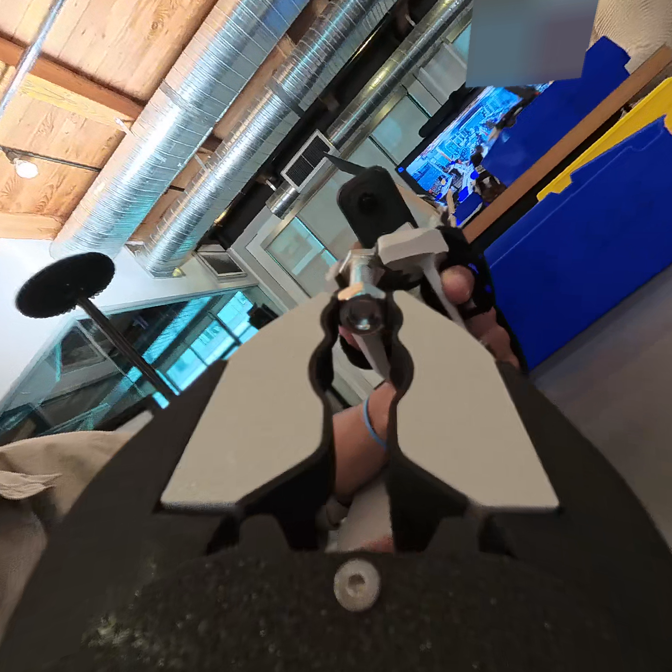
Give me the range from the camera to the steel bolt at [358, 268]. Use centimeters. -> The camera is 14.8 cm from the steel bolt at [358, 268].
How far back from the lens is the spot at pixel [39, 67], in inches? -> About 90.8 in from the camera.
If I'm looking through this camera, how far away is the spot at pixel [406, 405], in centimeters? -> Estimated at 8.0 cm.
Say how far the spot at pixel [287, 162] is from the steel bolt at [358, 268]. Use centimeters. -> I'd say 514.6 cm.
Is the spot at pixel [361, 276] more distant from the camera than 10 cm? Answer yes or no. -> Yes
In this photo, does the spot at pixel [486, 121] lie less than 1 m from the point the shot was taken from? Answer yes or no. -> No
